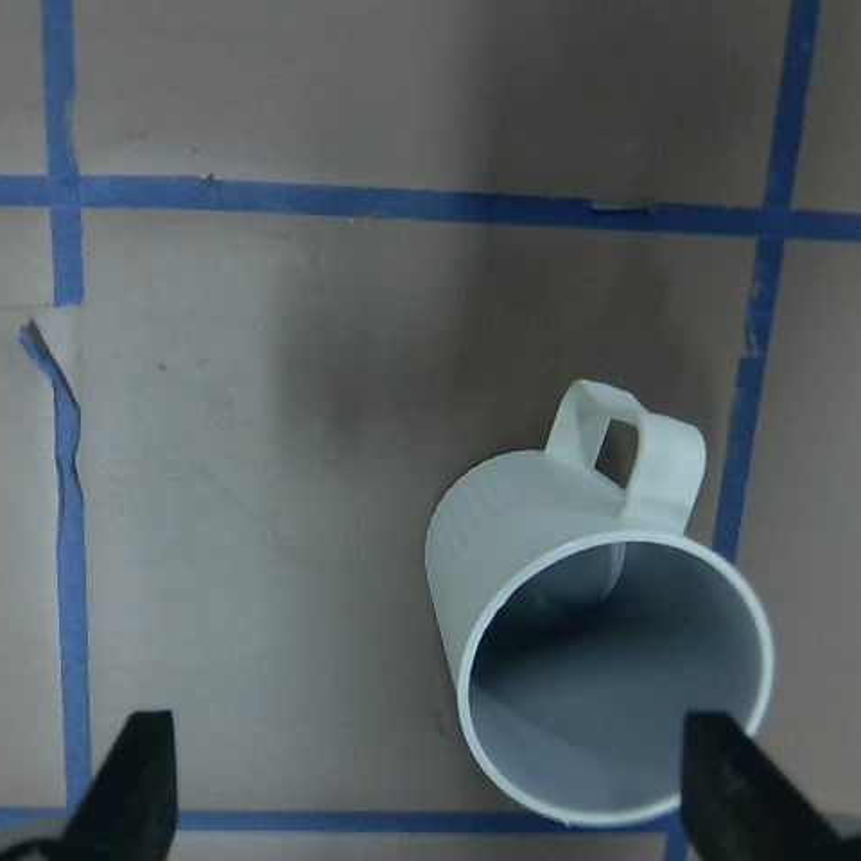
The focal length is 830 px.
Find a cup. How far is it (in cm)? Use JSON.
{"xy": [594, 626], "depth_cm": 30.6}
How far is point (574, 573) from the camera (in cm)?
30.9
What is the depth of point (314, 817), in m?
0.331
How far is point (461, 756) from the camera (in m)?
0.327
